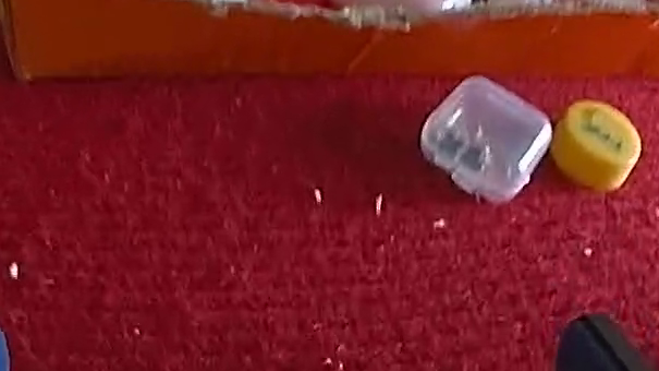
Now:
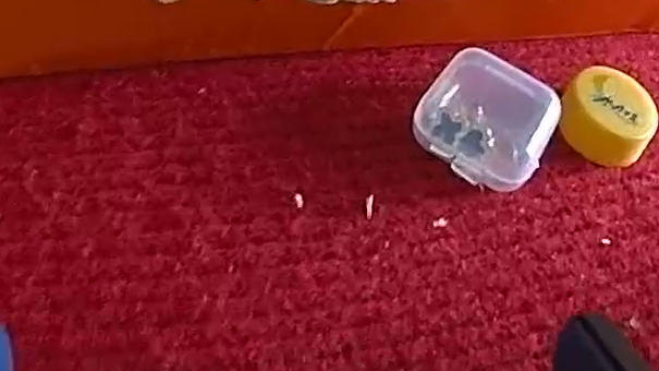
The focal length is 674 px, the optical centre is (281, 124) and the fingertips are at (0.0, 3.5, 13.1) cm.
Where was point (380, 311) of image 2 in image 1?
[383, 293]
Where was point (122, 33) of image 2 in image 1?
[174, 43]
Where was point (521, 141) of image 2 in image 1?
[514, 159]
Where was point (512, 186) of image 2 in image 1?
[505, 197]
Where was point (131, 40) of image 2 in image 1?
[180, 51]
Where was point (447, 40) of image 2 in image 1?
[455, 71]
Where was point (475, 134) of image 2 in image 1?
[474, 151]
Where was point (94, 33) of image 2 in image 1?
[149, 41]
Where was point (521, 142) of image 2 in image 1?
[514, 160]
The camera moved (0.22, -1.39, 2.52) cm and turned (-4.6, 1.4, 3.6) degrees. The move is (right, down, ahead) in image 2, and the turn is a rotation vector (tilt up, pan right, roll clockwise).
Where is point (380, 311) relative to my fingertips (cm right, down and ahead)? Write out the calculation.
In image 1: (383, 293)
Lens distortion: small
Without the rotation = (383, 293) rotated by (4.6, -1.4, -3.6) degrees = (373, 230)
Disparity in y = 230 - 311 = -81 px
Pixels from centre = 230 - 124 = 106 px
Depth = (focal length × move down - pixels from centre × move ahead) / disparity = (674 × (-1.39) - 106 × 2.52) / (-81) = (-936.86 - 267.12) / (-81) = -1203.98 / (-81) = 14.9 cm
Right of the camera ≈ 2.3 cm
Down from the camera ≈ 4.2 cm
From the fingertips = (right, down, depth) - fingertips = (2.3, 4.2, 14.9) - (0.0, 3.5, 13.1) = (2.3, 0.7, 1.8) cm
Between the fingers? maybe
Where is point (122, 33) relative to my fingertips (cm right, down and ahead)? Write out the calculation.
In image 1: (174, 43)
Lens distortion: small
Without the rotation = (174, 43) rotated by (4.6, -1.4, -3.6) degrees = (149, -5)
Disparity in y = -5 - 33 = -38 px
Pixels from centre = -5 - 124 = -129 px
Depth = (focal length × move down - pixels from centre × move ahead) / disparity = (674 × (-1.39) - (-129) × 2.52) / (-38) = (-936.86 - (-325.08)) / (-38) = -611.78 / (-38) = 16.1 cm
Right of the camera = (x - centre x) × depth / focal length = (122 - 281) × 16.1 / 674 = -3.8 cm
Down from the camera = (y - centre y) × depth / focal length = (33 - 124) × 16.1 / 674 = -2.2 cm
From the fingertips = (right, down, depth) - fingertips = (-3.8, -2.2, 16.1) - (0.0, 3.5, 13.1) = (-3.8, -5.7, 3.0) cm
Between the fingers? no
